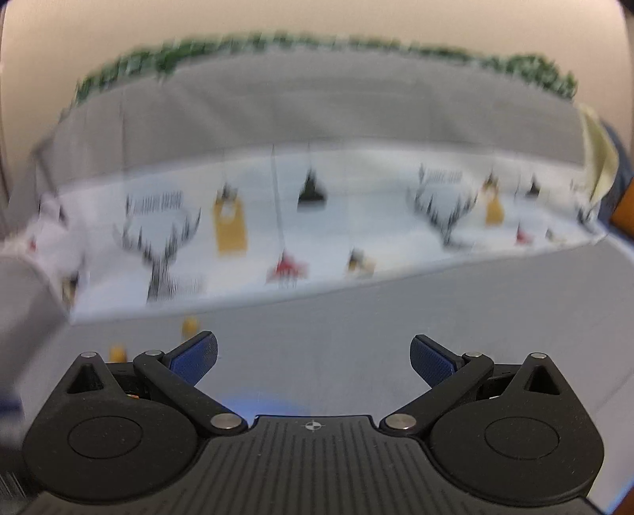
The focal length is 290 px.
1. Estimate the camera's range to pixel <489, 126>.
roughly 55.3 centimetres
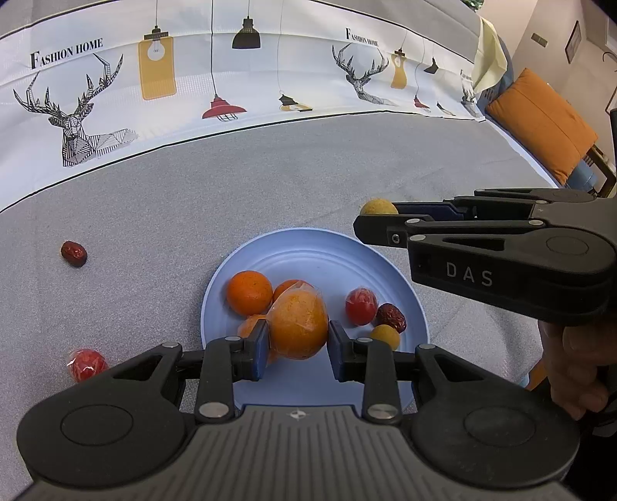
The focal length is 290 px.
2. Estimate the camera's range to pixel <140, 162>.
roughly 32.0 centimetres
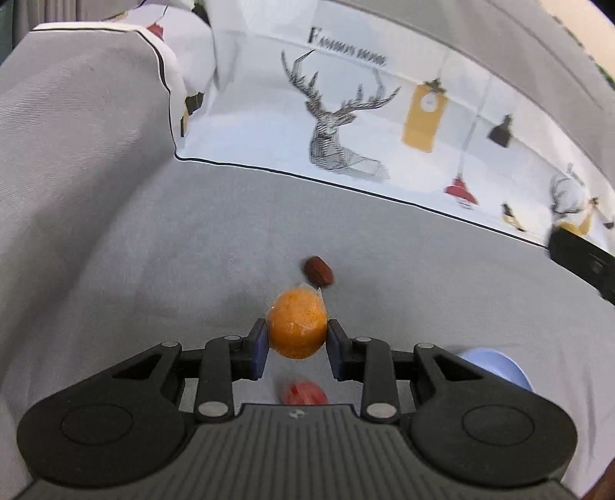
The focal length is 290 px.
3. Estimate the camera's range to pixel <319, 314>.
roughly 14.4 centimetres
